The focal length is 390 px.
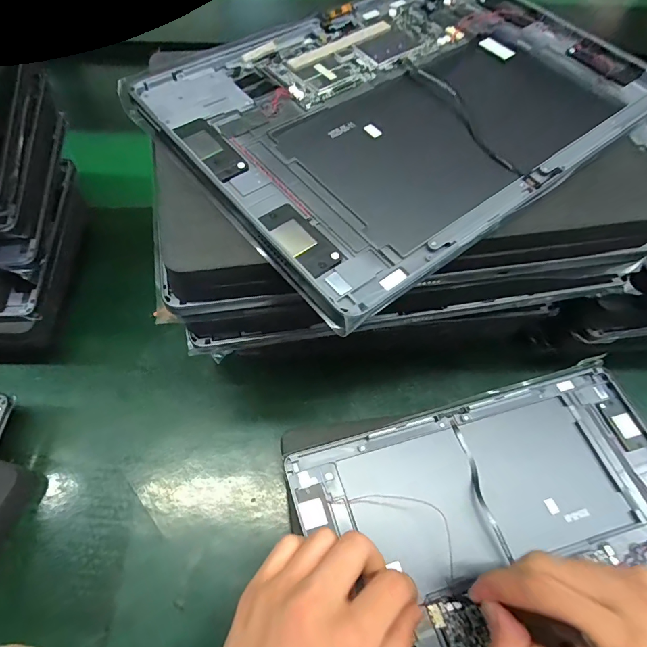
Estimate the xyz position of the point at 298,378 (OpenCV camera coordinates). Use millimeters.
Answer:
(-22, 46, 314)

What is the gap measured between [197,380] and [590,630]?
0.896ft

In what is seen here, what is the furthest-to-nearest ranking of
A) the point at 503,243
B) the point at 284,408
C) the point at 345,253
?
the point at 284,408 → the point at 503,243 → the point at 345,253

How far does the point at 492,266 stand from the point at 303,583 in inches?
7.21

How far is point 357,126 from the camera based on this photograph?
212mm

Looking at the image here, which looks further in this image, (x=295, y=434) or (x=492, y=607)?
(x=295, y=434)

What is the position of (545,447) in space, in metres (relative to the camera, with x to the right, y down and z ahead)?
(0.158, 0.091, 0.292)

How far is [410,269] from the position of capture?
0.17 metres

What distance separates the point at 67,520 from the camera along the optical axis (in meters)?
0.24

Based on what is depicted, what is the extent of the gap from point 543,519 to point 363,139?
0.854ft

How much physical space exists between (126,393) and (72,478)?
74mm

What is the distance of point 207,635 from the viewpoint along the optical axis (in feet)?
0.73

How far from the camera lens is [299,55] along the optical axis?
9.11 inches

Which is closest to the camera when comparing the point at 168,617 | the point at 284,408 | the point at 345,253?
the point at 345,253

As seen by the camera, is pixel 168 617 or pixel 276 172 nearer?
pixel 276 172

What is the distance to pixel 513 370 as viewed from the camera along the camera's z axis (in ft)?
1.11

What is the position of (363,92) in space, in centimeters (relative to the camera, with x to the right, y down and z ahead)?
(1.9, -12.1, 22.4)

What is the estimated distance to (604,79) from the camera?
0.26 meters

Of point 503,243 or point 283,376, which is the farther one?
point 283,376

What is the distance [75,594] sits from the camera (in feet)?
0.74

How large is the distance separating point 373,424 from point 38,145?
32.9 cm

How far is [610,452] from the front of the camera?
0.29 meters

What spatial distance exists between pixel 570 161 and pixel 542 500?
0.21m
